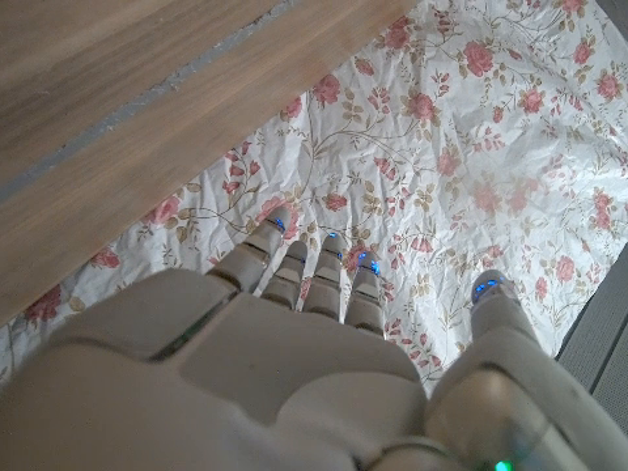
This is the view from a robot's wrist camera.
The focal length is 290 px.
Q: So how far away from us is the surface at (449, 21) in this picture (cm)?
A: 67.4 centimeters
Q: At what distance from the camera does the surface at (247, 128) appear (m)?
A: 0.526 meters
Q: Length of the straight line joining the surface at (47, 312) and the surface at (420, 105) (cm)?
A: 73.4 centimeters
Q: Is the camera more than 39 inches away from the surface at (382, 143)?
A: no
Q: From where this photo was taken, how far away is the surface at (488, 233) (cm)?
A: 62.7 centimeters
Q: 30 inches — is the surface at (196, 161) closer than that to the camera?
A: yes
